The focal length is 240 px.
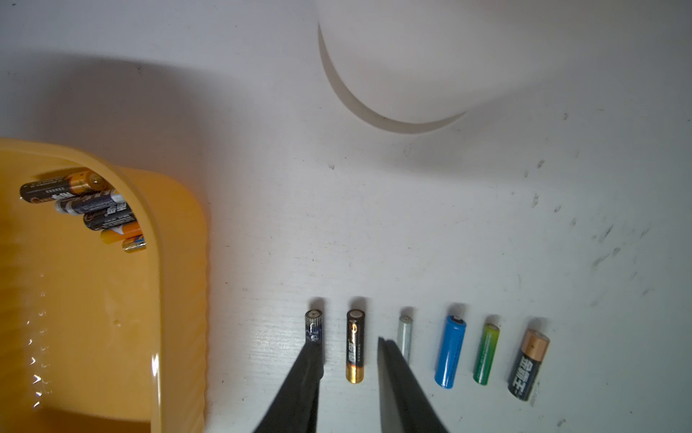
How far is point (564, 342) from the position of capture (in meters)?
0.19

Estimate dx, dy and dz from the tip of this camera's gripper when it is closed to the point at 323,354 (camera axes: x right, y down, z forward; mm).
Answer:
(-18, 53, 98)

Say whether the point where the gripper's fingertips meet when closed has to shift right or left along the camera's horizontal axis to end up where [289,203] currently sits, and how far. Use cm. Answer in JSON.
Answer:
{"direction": "left", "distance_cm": 4.2}

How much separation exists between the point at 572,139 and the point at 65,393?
16.97 inches

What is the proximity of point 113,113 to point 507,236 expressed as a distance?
0.984 feet

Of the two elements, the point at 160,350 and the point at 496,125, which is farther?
the point at 496,125

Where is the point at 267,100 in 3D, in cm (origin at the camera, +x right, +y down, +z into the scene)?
(-5.5, -7.5, 17.2)

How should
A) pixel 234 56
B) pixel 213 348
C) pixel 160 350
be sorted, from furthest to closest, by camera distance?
1. pixel 213 348
2. pixel 234 56
3. pixel 160 350

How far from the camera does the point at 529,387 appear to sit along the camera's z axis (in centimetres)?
18.3

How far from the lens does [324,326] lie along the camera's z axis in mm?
190

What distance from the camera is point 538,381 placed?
19.6 centimetres

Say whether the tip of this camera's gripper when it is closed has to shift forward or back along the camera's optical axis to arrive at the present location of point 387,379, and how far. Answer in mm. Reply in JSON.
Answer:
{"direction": "back", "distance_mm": 19}

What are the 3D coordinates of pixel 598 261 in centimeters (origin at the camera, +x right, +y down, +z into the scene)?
(19.4, 3.3, 18.5)

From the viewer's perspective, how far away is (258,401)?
0.650ft

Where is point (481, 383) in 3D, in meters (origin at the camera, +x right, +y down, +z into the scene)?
(0.105, 0.121, 0.187)

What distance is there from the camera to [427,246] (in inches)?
7.21

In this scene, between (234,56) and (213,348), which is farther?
(213,348)

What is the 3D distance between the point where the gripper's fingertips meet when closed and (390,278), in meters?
0.10

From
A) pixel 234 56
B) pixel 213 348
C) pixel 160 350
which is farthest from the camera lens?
pixel 213 348

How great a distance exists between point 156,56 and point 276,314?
0.634 feet

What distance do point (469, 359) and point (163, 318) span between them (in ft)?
0.70

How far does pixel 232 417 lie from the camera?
20.0 centimetres

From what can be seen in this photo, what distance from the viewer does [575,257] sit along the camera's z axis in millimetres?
184

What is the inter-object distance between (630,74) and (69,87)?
39.6cm

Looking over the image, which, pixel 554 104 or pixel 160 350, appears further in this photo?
pixel 554 104

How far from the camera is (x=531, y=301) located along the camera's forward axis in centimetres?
18.8

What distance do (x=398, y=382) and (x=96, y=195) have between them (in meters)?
0.21
